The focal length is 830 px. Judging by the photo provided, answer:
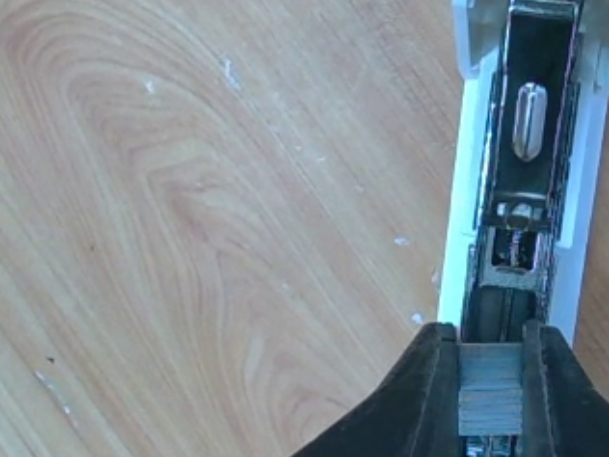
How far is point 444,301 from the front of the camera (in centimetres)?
17.2

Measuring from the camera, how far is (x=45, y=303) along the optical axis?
0.211 meters

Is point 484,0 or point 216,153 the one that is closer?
point 484,0

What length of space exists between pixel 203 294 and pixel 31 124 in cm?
5.5

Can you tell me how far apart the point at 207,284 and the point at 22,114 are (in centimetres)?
5.7

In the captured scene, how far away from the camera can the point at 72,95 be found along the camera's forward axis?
202 millimetres

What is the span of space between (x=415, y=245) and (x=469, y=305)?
0.034 meters

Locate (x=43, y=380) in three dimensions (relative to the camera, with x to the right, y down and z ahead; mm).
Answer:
(-60, 36, 214)

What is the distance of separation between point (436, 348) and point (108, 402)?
0.107m

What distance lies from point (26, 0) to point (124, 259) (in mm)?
61

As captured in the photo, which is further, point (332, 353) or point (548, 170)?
point (332, 353)

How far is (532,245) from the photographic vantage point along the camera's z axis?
147 mm

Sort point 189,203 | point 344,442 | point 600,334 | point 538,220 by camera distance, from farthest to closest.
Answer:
point 189,203 → point 600,334 → point 538,220 → point 344,442

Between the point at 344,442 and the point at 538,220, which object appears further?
the point at 538,220

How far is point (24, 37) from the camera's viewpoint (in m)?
0.204

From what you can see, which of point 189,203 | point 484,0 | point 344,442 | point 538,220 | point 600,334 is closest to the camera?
point 344,442

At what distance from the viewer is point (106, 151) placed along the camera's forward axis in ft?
0.662

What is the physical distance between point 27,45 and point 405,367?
0.128m

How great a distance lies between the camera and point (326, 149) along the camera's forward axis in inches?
7.38

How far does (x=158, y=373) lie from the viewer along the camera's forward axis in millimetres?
205

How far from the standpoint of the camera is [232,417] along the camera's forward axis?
20.2 centimetres

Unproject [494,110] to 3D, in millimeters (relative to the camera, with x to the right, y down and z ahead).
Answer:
(34, -21, 144)

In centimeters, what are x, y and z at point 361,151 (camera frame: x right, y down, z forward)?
(1.3, -1.7, 18.5)
